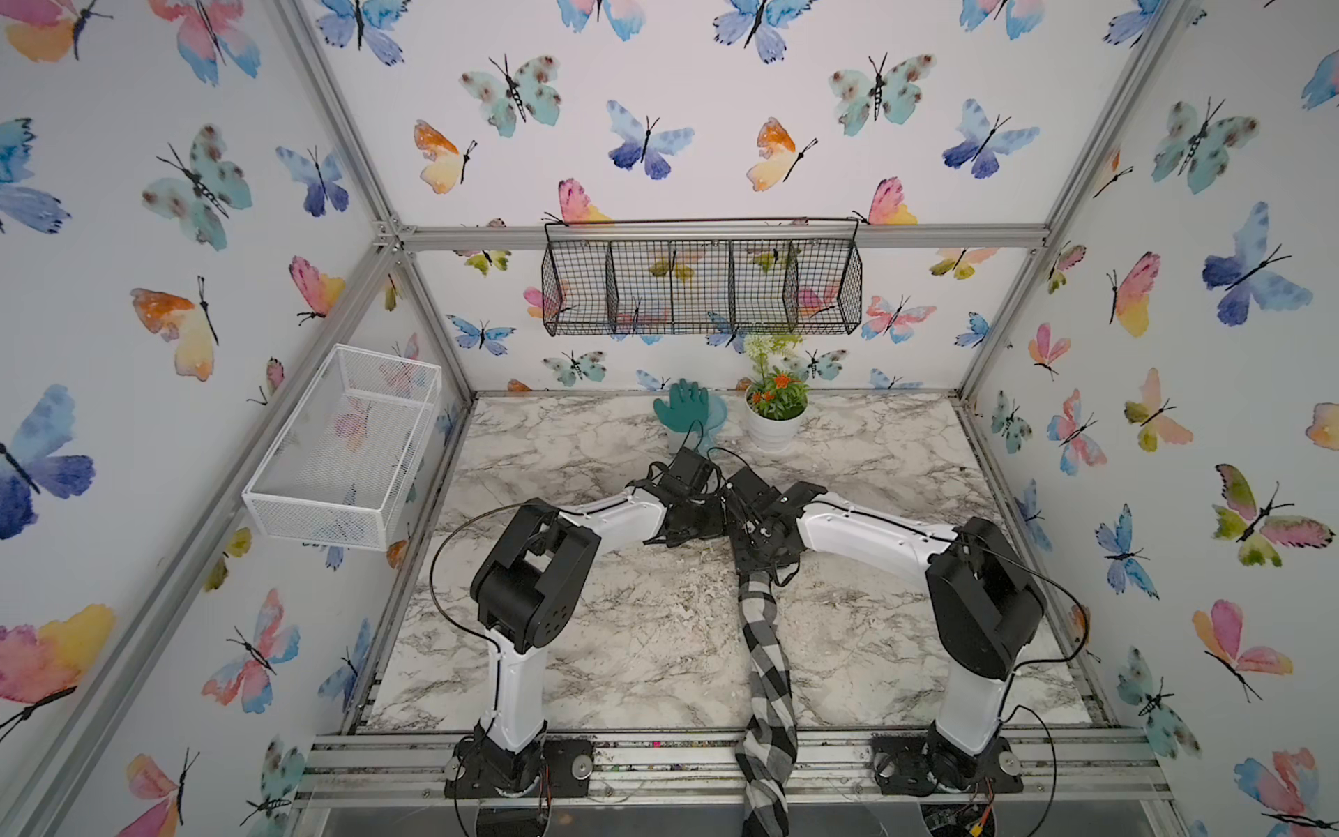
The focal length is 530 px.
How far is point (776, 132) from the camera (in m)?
0.844
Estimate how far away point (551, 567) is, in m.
0.522
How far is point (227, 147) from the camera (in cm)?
65.1
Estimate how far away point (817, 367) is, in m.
1.236
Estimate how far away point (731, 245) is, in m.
0.945
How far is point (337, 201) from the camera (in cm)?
84.2
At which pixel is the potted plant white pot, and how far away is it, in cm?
(775, 406), 102.5 cm
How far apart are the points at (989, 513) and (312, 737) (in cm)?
121.1
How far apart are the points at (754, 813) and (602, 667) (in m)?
0.305
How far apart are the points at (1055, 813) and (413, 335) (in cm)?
132.5
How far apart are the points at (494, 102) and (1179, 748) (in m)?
1.357
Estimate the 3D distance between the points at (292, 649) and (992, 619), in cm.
89.1
